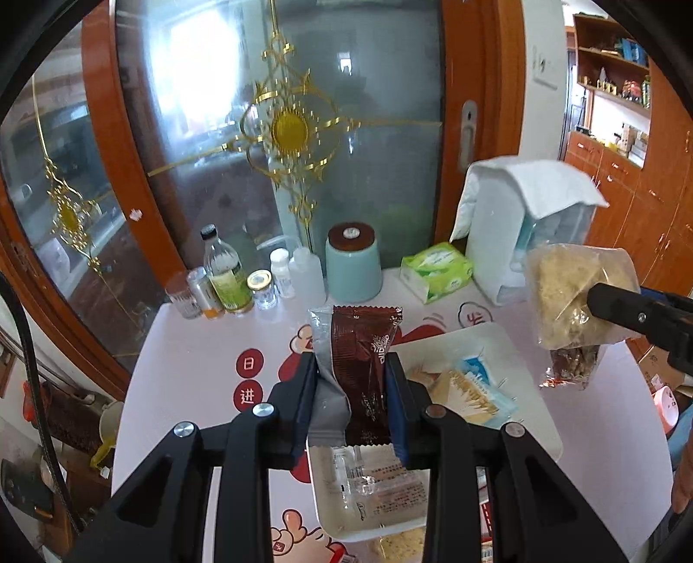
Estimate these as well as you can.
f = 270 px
Camera-to-point at 470,486 range? Report lengths in mm.
45 millimetres
Which one is deeper in the image, the point at 454,305 or the point at 315,107?
The point at 454,305
please estimate depth for the point at 190,218
Report lengths in mm.
480 millimetres
Of the point at 269,131 and the point at 415,283, which has the smaller depth?
The point at 269,131
